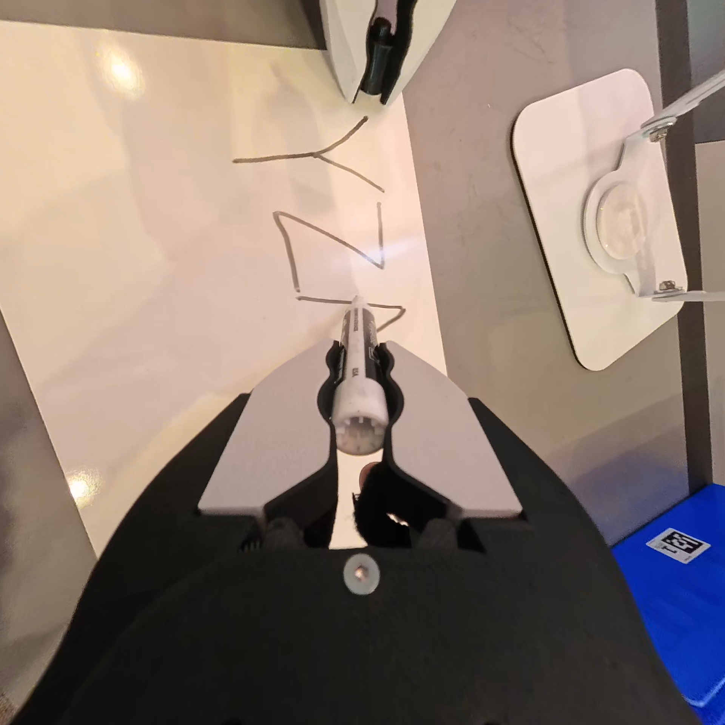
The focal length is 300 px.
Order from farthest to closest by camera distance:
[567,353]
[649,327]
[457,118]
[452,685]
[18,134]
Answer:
[649,327] > [567,353] > [457,118] > [18,134] > [452,685]

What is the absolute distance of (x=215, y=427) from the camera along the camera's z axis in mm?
82

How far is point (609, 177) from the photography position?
0.255 m

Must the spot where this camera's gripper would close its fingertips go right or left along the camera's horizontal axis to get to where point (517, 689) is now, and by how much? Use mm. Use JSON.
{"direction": "right", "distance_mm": 21}

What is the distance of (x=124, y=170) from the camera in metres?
0.151

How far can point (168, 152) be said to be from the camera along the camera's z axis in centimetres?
15.6

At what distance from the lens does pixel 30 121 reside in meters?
0.138

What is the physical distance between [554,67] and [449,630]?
0.359m

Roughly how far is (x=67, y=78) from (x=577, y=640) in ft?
0.847

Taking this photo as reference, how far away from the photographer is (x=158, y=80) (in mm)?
153

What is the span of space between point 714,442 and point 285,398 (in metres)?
0.519

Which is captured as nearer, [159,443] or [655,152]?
[159,443]

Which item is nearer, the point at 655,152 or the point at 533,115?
the point at 533,115

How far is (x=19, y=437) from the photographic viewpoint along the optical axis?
0.476 ft

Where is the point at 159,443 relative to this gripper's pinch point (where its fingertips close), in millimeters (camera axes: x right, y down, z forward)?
(-109, 52, 21)

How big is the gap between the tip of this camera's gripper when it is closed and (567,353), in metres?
0.218

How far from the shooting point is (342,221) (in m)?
0.190

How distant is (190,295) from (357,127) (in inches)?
5.65

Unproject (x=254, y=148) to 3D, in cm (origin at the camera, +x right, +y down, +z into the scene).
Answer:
(-6.0, -11.9, 17.0)

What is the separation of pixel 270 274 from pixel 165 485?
0.136 metres

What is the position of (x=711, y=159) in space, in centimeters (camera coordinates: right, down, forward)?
(36.1, -21.0, 31.4)

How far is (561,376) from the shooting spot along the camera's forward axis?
266 mm

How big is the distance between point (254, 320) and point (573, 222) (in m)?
0.266

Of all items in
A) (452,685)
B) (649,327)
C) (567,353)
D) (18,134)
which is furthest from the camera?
(649,327)

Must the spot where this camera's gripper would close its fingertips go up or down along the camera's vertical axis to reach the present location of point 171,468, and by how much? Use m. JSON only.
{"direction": "down", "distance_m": 0.033}

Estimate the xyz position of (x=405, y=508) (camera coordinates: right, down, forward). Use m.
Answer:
(0.010, 0.035, 0.072)

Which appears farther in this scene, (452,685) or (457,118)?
(457,118)
